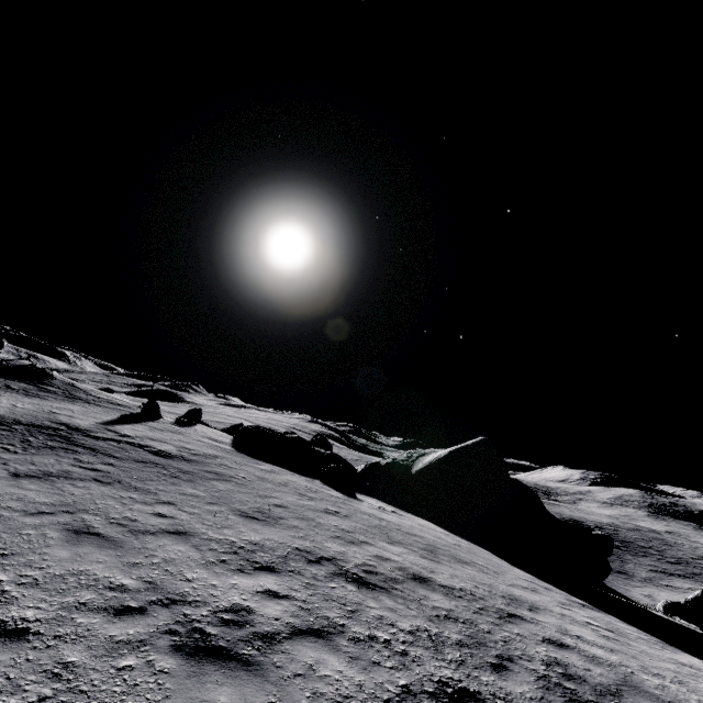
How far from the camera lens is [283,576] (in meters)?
7.18

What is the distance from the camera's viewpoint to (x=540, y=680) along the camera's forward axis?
5.74m

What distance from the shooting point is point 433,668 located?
5.35 meters

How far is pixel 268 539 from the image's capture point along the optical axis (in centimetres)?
881

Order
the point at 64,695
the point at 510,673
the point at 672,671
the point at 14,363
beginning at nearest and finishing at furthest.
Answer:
the point at 64,695 → the point at 510,673 → the point at 672,671 → the point at 14,363

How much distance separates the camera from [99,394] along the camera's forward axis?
1243 inches

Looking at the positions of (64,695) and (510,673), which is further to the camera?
(510,673)

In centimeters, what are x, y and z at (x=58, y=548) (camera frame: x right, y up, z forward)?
(-513, -345, 616)

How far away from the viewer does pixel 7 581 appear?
4.99m

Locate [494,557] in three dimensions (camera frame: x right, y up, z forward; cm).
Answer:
(611, -878, 1499)

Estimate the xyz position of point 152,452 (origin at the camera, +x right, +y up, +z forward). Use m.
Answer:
(-8.83, -4.45, 15.57)

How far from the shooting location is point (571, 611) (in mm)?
10219

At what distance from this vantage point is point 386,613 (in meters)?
6.69

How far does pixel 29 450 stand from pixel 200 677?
11550mm

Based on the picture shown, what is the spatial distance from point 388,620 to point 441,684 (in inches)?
62.3

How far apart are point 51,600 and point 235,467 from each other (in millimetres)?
12066

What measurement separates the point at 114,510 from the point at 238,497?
4.15m

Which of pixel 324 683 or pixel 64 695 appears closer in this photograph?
pixel 64 695

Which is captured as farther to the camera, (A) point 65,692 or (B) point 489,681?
(B) point 489,681

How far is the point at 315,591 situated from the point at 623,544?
201 ft

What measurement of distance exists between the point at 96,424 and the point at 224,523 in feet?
45.2

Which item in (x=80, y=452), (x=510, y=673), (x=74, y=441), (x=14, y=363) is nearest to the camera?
(x=510, y=673)

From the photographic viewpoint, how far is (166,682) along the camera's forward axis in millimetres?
3932
